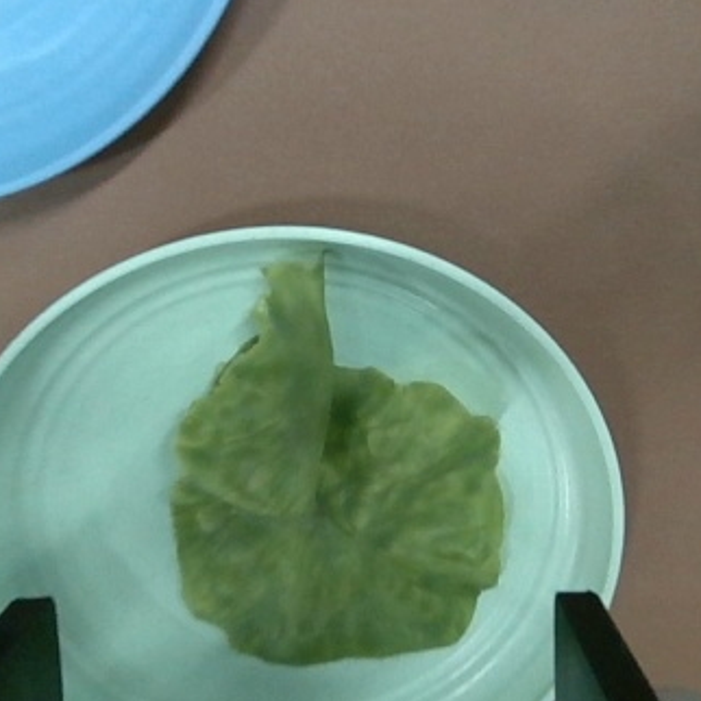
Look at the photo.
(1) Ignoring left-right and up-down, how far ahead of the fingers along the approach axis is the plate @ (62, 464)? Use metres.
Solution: 0.09 m
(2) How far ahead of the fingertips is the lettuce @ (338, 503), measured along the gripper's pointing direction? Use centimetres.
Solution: 9 cm
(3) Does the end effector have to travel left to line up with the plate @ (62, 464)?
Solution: Yes
